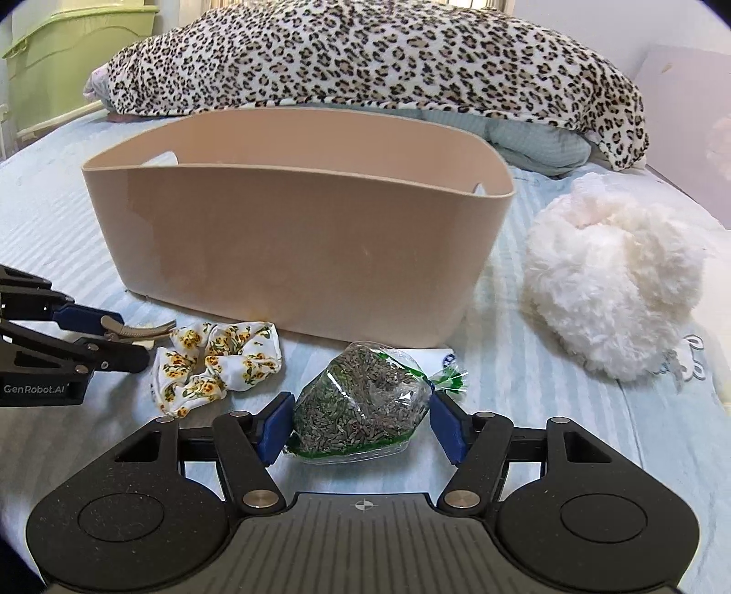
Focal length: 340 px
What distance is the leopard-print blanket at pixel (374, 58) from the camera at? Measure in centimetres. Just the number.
52.4
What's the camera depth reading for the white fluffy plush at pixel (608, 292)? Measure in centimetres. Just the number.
19.8
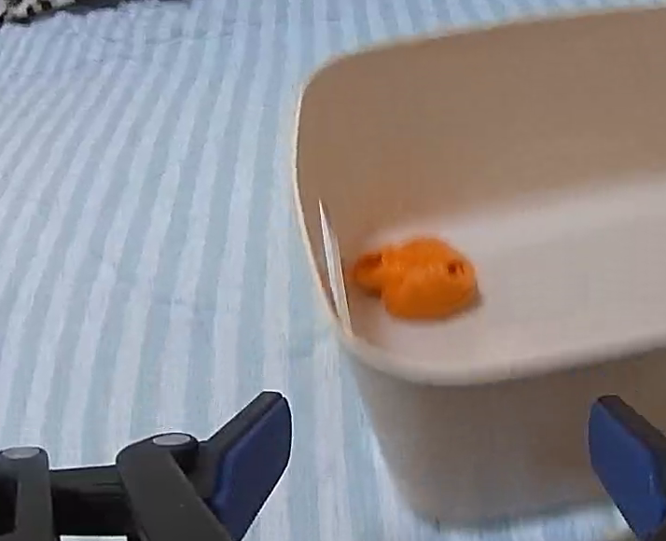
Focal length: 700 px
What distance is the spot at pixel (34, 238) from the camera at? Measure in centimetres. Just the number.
41.0
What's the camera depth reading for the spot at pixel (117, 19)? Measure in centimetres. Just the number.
63.4
